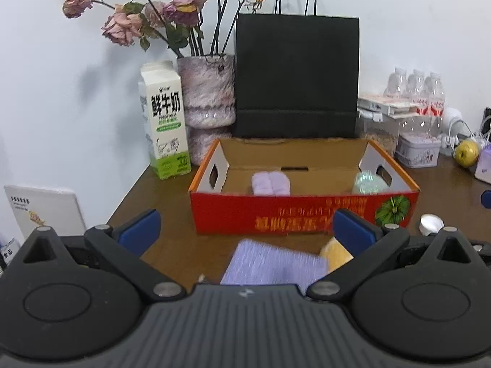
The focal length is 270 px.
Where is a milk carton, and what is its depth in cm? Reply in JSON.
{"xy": [161, 91], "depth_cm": 48.5}
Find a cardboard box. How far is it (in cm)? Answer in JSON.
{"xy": [322, 170], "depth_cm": 55.8}
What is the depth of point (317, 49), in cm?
50.4
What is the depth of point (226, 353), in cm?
3.9
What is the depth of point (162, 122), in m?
0.502
